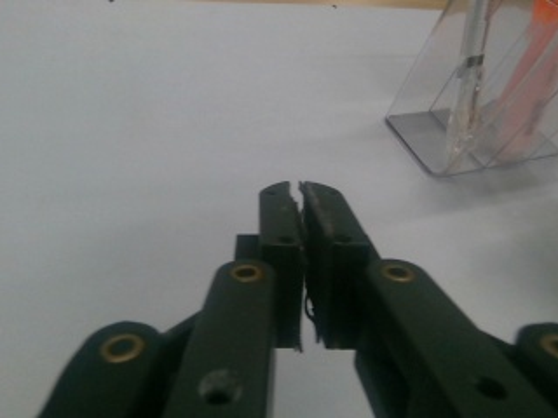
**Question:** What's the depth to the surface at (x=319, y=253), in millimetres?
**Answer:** ~84 millimetres

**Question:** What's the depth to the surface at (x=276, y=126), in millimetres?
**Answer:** ~234 millimetres

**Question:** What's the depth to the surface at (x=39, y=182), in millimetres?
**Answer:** ~169 millimetres

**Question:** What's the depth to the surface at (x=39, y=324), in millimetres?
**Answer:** ~132 millimetres

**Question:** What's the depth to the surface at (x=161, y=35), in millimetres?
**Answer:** ~269 millimetres

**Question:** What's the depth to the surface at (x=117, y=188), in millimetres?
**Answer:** ~177 millimetres

